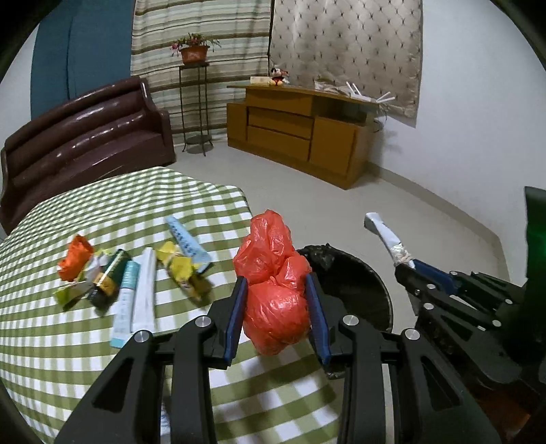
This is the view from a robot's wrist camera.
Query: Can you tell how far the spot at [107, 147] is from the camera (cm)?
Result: 130.6 centimeters
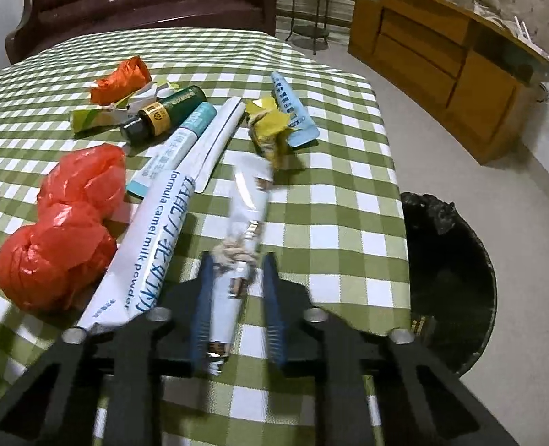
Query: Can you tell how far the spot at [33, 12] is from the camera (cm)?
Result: 101.0 centimeters
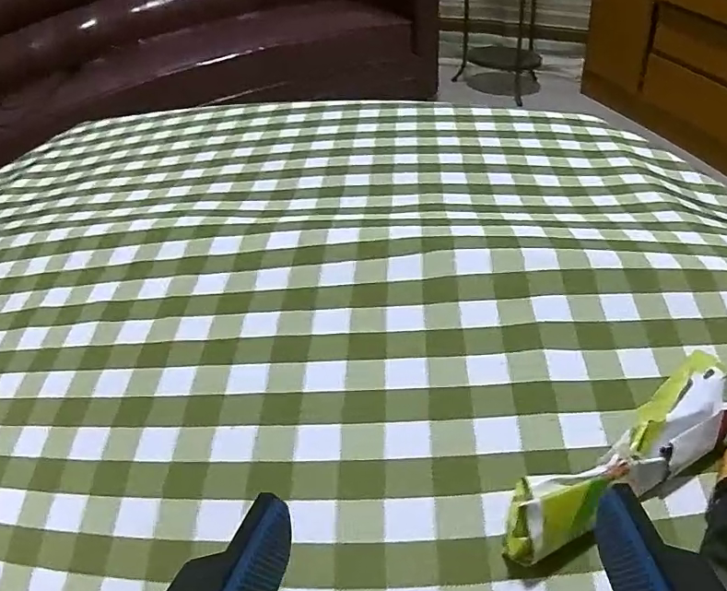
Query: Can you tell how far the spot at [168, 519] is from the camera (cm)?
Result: 15.9 centimeters
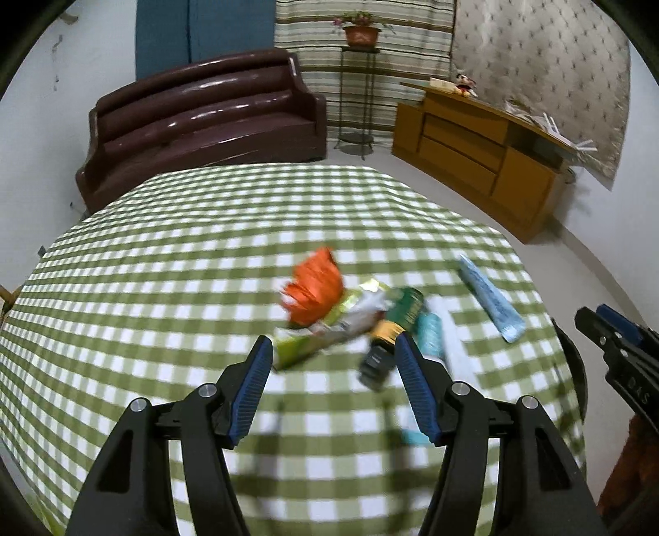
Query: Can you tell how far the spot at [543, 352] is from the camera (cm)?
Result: 15.6 centimeters
